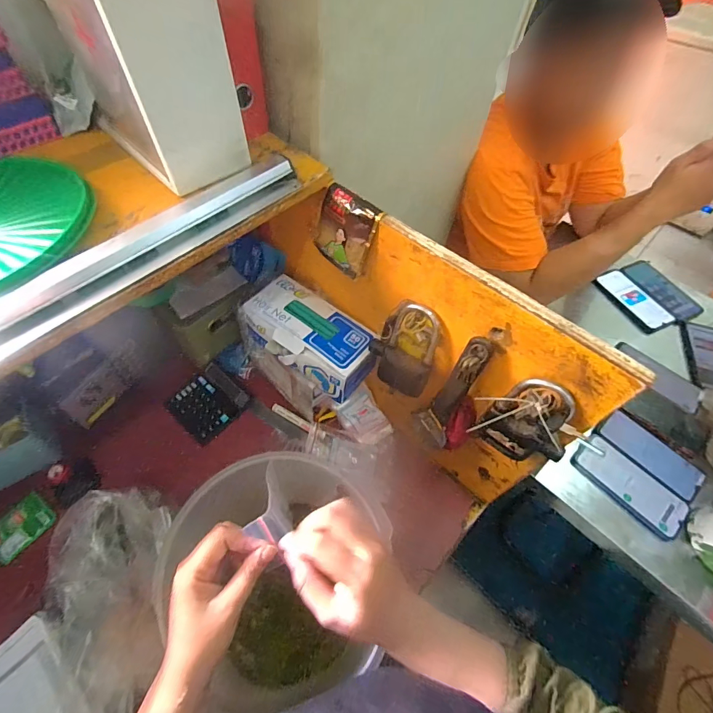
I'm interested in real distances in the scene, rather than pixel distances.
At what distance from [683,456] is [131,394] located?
98.4cm

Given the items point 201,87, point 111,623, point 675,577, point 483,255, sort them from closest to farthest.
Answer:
1. point 201,87
2. point 111,623
3. point 675,577
4. point 483,255

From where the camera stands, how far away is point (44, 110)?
1.544 feet

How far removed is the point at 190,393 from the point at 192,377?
31mm

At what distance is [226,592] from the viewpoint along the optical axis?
0.36m

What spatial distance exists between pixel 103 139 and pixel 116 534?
542mm

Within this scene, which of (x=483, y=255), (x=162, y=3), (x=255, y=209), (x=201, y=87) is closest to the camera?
(x=162, y=3)

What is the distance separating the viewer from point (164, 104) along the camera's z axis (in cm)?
36.7

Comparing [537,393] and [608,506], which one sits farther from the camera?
[608,506]

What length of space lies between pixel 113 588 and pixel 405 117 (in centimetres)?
76.7

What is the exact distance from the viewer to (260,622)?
0.54 m

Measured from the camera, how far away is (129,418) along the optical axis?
0.73 meters

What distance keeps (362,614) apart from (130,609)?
14.38 inches

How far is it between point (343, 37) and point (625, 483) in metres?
0.76

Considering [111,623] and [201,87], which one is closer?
[201,87]

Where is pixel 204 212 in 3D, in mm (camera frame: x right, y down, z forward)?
(-164, -156, 416)

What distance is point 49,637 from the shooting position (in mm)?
553

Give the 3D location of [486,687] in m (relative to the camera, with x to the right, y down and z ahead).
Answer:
(0.109, 0.280, 0.362)

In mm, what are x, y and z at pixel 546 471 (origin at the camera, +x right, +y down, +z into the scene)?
(326, 196, 726)

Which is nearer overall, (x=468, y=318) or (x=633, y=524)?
(x=468, y=318)

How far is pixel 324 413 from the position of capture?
75.5 centimetres

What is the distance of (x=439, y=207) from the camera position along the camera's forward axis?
83.6cm

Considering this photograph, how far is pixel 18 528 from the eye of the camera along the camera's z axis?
629 mm
